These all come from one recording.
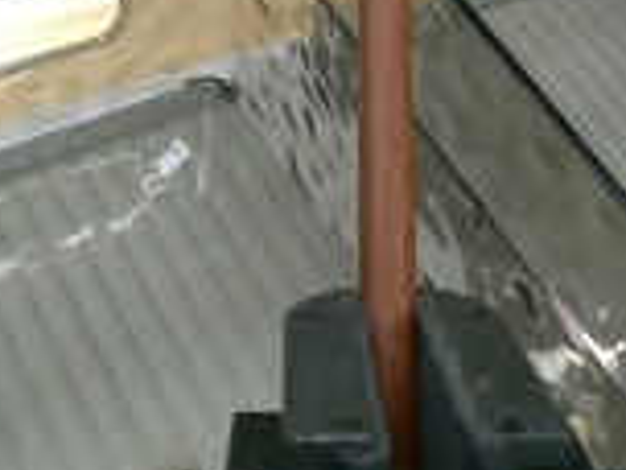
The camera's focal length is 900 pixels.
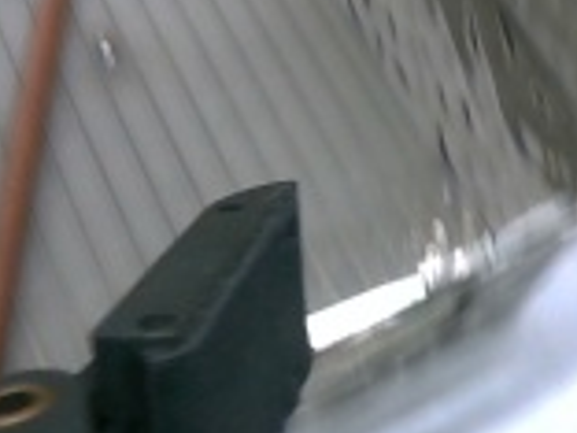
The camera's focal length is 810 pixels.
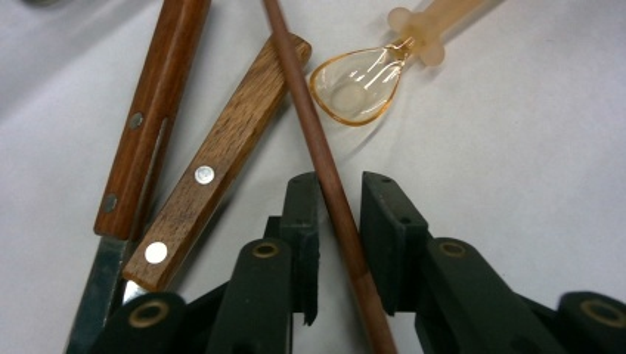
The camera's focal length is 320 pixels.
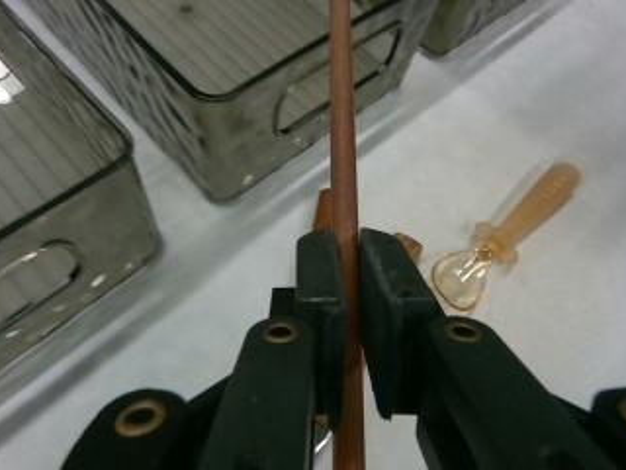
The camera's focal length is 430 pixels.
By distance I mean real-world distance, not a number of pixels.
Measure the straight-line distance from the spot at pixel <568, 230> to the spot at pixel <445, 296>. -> 92 millimetres.
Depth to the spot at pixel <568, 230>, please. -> 242 millimetres.
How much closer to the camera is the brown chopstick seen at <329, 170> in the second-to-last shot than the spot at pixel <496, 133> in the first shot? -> 143 millimetres.
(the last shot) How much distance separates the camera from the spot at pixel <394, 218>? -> 228 millimetres.
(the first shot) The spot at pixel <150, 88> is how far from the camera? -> 303 millimetres.
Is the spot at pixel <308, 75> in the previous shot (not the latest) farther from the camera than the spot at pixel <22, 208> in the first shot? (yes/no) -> No.
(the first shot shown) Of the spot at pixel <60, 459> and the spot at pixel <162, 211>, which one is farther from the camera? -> The spot at pixel <162, 211>.
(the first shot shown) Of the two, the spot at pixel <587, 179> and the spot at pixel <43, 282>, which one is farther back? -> The spot at pixel <43, 282>.
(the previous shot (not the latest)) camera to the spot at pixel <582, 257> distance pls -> 117 millimetres.
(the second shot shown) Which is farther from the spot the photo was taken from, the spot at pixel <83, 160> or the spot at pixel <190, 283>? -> The spot at pixel <83, 160>.
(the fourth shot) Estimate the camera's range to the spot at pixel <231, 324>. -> 192 millimetres.
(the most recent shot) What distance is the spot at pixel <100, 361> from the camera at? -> 177 millimetres.
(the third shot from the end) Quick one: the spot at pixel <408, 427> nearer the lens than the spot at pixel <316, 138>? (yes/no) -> Yes.
